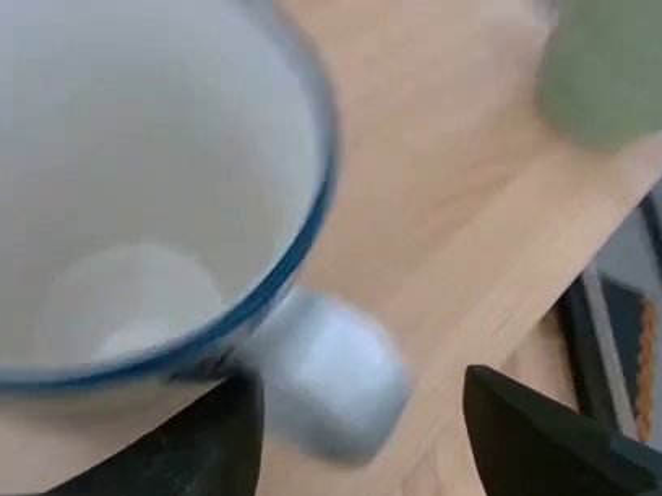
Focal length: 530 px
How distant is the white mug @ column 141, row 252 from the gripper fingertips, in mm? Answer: 104 mm
